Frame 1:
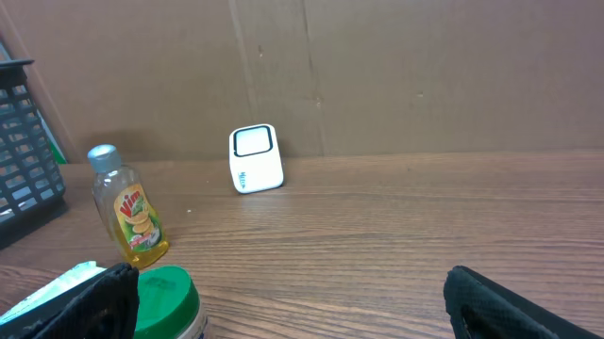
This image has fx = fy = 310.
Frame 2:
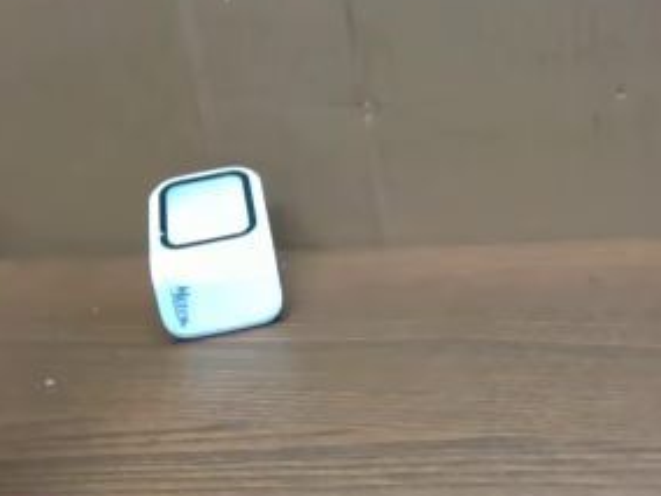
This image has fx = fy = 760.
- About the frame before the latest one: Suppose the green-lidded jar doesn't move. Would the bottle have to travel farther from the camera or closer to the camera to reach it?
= closer
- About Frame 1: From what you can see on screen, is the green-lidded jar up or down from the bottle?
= down
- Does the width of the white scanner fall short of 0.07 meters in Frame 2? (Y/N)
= N
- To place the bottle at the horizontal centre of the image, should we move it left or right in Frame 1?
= right
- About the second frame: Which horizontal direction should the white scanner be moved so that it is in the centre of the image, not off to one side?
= right
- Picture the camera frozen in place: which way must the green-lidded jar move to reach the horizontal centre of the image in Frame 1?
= right
